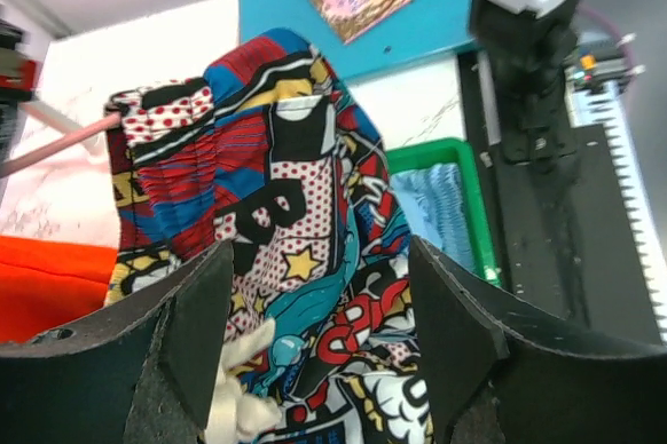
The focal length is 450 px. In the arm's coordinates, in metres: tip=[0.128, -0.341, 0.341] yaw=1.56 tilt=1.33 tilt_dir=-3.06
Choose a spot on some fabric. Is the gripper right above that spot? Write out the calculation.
Fabric: pixel (32, 286)
Where the gripper would land: (441, 346)
Error right in the picture ~ -0.270 m
Error up in the picture ~ 0.030 m
Picture right, in the arm's axes = (cos(yaw), sin(yaw)) = (cos(1.56), sin(1.56)) = (0.011, 1.000)
Picture up, in the arm's axes = (-sin(yaw), cos(yaw)) = (-1.000, 0.011)
Move = error right * picture right + error up * picture up = -0.270 * (0.011, 1.000) + 0.030 * (-1.000, 0.011) = (-0.033, -0.270) m
Target = tip + move = (0.128, -0.341) + (-0.033, -0.270) = (0.095, -0.611) m
Distance to move = sqrt((-0.033)**2 + (-0.270)**2) = 0.272 m
Lined up (within 0.02 m)? 0.272 >= 0.02, so no
